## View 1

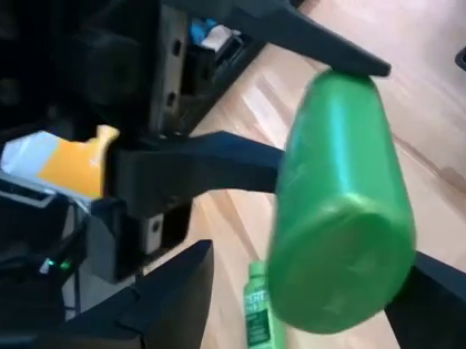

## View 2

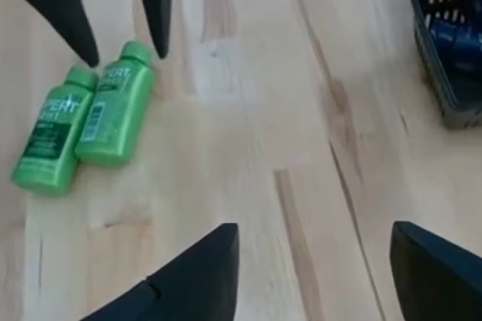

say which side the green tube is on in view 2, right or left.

Left

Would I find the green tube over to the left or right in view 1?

Right

